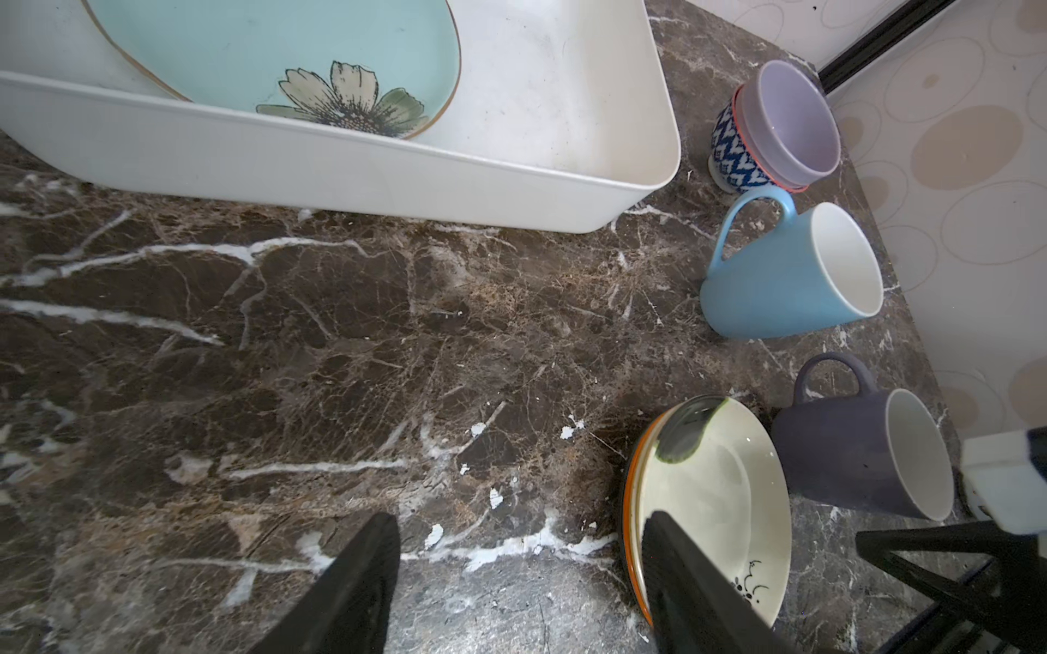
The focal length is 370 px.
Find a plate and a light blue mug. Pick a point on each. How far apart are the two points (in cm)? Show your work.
Plate: at (354, 64), depth: about 24.4 cm
Light blue mug: at (801, 280), depth: about 25.6 cm
Offset in the image plane: about 33.4 cm
Depth offset = 25.6 - 24.4 = 1.2 cm
Straight-line distance = sqrt(offset in the image plane^2 + depth offset^2) = sqrt(33.4^2 + 1.2^2) = 33.4 cm
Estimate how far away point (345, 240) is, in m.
0.223
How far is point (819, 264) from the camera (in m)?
0.246
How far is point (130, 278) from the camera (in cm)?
17.6
